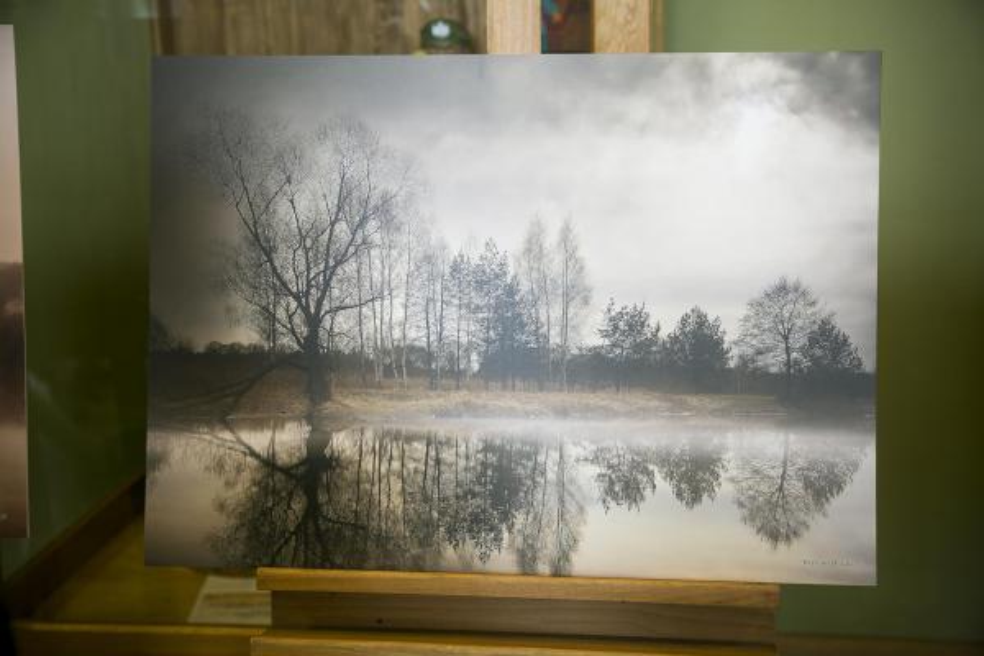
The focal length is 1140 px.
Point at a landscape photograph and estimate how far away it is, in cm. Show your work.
Location: (515, 314)
Edge pixels: (151, 309), (874, 318)
Span in pixels = √((874 - 151)² + (318 - 309)²) = 723 px
Real span ≈ 59.5 cm
Depth = focal length · real span / span in pixels = 1140 · 59.5 / 723 = 93.8 cm
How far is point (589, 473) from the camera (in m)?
0.944
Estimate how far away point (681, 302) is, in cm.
93.0
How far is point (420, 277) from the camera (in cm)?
93.9
